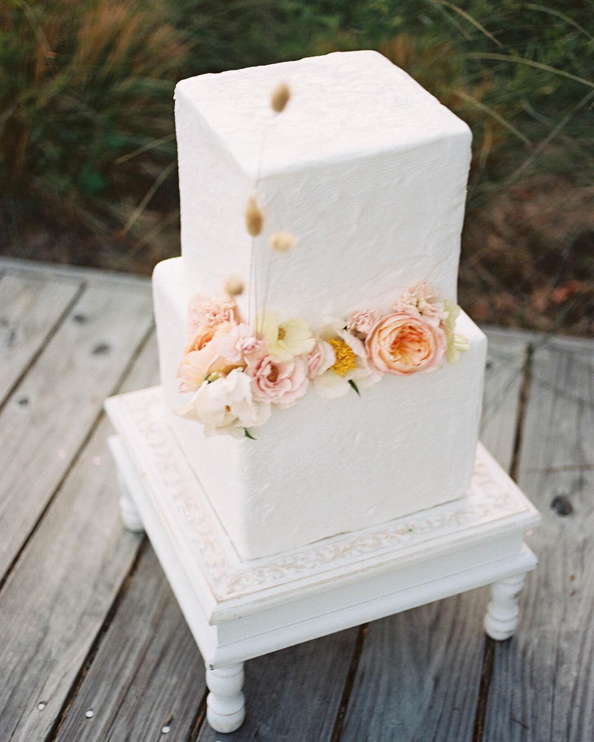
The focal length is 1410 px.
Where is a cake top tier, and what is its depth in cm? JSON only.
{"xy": [319, 111], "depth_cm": 106.5}
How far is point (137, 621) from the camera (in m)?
1.339
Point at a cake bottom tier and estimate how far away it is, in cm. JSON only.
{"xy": [329, 444], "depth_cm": 113.2}
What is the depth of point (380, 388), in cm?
111.7
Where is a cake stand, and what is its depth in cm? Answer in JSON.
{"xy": [310, 571], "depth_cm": 116.6}
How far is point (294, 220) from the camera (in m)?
1.025
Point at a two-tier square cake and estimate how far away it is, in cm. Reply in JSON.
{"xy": [320, 300], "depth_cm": 107.3}
